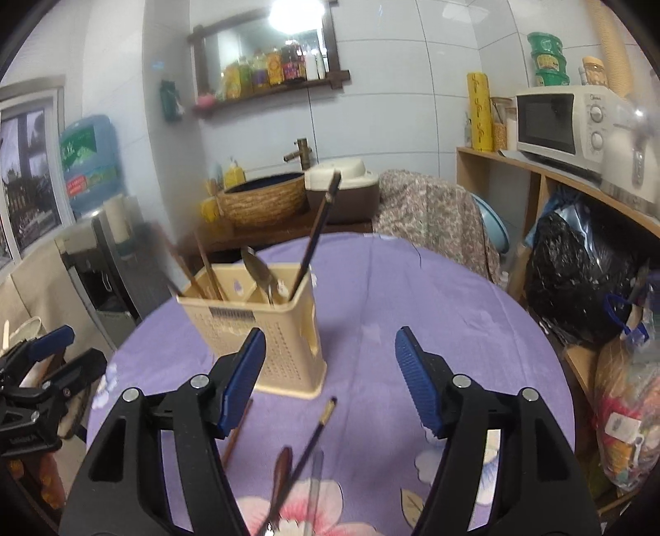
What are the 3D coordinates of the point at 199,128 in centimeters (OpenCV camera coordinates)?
(-68.2, -72.4, 105.4)

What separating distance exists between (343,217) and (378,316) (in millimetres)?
448

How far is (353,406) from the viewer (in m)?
0.27

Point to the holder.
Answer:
(264, 330)

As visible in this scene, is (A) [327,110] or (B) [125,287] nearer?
(B) [125,287]

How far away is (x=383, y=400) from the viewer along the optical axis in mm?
269

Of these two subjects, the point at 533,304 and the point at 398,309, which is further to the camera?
the point at 533,304

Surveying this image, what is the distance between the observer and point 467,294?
1.330ft

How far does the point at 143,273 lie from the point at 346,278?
0.93 m

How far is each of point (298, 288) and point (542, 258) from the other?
24.83 inches

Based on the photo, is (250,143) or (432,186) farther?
(250,143)

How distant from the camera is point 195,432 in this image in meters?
0.05

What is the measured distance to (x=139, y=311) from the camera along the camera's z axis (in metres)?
0.84

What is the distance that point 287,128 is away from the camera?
3.497 ft

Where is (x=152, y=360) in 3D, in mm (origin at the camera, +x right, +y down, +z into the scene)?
(-321, 171, 350)

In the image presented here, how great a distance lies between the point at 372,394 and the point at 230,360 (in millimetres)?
246

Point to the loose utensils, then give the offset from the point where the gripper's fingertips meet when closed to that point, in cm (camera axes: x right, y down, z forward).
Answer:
(307,451), offset (-2.6, 16.6, 9.3)

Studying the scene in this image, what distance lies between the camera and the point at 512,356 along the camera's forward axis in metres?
0.27

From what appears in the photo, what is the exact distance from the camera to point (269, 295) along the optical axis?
0.27m
